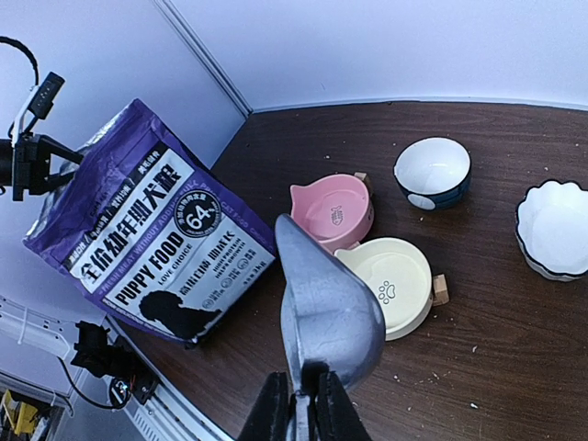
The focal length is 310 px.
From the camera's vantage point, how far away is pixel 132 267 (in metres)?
0.37

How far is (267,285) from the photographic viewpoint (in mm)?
508

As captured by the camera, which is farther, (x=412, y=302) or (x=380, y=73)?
(x=380, y=73)

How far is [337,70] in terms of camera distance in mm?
661

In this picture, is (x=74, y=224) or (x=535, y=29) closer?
(x=74, y=224)

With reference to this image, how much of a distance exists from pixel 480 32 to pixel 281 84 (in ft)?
1.70

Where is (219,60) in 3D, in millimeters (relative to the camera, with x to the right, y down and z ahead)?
(-229, -456, 802)

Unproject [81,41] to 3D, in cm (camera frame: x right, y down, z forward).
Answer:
(-51.1, -41.5, 52.6)

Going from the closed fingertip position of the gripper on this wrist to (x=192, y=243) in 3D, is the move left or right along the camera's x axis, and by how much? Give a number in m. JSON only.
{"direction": "left", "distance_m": 0.145}

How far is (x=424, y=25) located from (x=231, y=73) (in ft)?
1.86

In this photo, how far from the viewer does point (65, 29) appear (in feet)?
1.59

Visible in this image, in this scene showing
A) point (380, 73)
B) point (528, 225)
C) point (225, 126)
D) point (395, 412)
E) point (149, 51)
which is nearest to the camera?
point (395, 412)

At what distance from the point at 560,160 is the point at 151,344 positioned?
0.82 m

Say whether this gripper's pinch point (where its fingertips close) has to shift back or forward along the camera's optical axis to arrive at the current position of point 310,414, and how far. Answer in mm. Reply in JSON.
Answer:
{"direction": "back", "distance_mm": 26}

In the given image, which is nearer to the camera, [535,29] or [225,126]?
[535,29]

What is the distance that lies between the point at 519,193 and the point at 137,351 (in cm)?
76.4

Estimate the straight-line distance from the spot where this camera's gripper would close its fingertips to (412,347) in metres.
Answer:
0.31

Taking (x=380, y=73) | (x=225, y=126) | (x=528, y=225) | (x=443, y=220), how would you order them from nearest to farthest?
(x=528, y=225), (x=443, y=220), (x=380, y=73), (x=225, y=126)

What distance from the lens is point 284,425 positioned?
6.2cm

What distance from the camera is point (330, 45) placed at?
610 millimetres

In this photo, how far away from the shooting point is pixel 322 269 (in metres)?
0.11

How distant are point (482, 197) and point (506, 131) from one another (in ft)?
0.51

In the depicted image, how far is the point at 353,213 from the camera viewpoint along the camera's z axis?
477 millimetres

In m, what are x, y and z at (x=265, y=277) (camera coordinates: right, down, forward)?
(-0.055, 0.100, 0.519)

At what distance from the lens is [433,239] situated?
16.36 inches

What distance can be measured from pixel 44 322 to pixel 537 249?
2.504 feet

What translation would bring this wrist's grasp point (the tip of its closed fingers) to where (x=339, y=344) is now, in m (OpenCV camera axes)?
(0.011, -0.014, 0.001)
